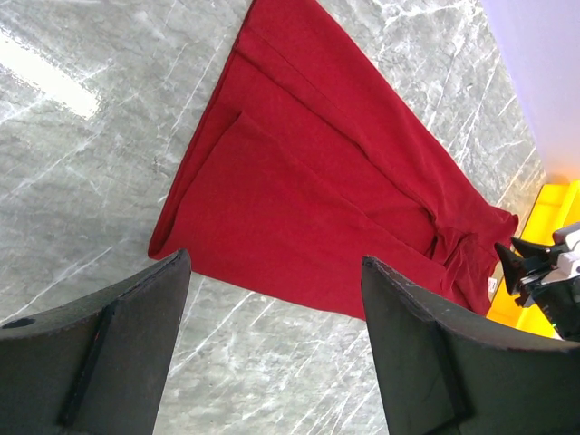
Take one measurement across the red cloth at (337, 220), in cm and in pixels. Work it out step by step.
True size ≈ 26.2 cm
Edges: (308, 305), (385, 82)
Size in the image = √((385 - 308)² + (305 - 82)²) = 236 px
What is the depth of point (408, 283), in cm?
10.9
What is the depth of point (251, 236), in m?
0.335
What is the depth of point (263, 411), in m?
0.401
